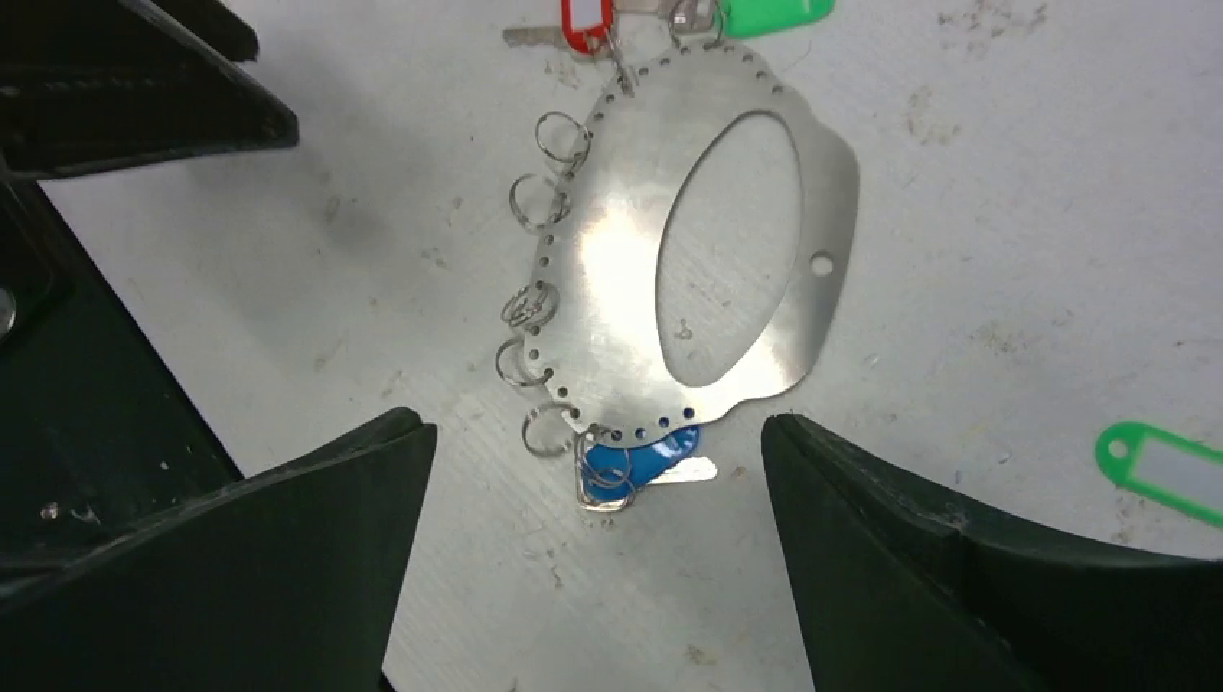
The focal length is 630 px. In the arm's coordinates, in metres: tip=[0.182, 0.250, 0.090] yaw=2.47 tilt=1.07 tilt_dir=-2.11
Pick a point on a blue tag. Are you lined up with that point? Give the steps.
Blue tag: at (659, 454)
Going straight down, the gripper lands at: (652, 435)
Gap right in the picture: about 0.002 m
Gap up in the picture: about -0.007 m
Picture right, in the arm's axes = (cos(yaw), sin(yaw)) = (cos(2.47), sin(2.47)) = (-0.783, 0.622)
Picture up, in the arm's axes = (-sin(yaw), cos(yaw)) = (-0.622, -0.783)
Move = gap right * picture right + gap up * picture up = 0.002 * (-0.783, 0.622) + (-0.007) * (-0.622, -0.783) = (0.003, 0.007) m
New position = tip + move = (0.182, 0.250) + (0.003, 0.007) = (0.185, 0.257) m
Distance to move = sqrt(0.003^2 + 0.007^2) = 0.008 m
Lined up (within 0.02 m)? 0.008 < 0.02, so yes
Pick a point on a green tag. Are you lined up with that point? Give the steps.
Green tag: at (1166, 467)
Going straight down, the gripper lands at: (652, 435)
Gap right in the picture: about 0.167 m
Gap up in the picture: about -0.011 m
Picture right, in the arm's axes = (cos(yaw), sin(yaw)) = (cos(2.47), sin(2.47)) = (-0.783, 0.622)
Picture up, in the arm's axes = (-sin(yaw), cos(yaw)) = (-0.622, -0.783)
Move = gap right * picture right + gap up * picture up = 0.167 * (-0.783, 0.622) + (-0.011) * (-0.622, -0.783) = (-0.124, 0.112) m
New position = tip + move = (0.182, 0.250) + (-0.124, 0.112) = (0.058, 0.362) m
Distance to move = sqrt((-0.124)^2 + 0.112^2) = 0.167 m
Lined up (within 0.02 m)? 0.167 >= 0.02, so no
